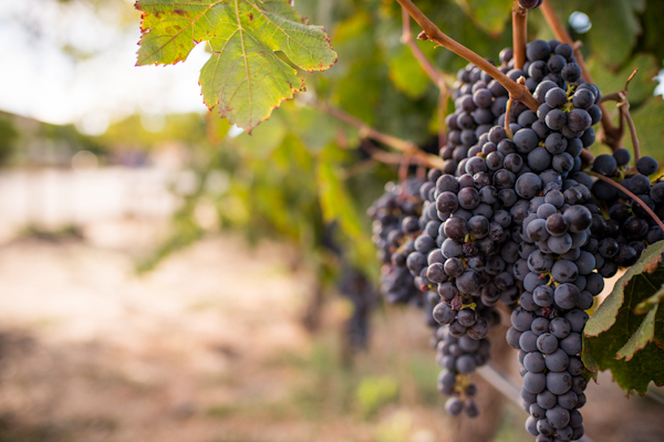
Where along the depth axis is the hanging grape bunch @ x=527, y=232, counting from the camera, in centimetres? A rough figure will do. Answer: About 23 cm
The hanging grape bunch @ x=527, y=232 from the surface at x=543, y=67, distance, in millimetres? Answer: About 92 mm
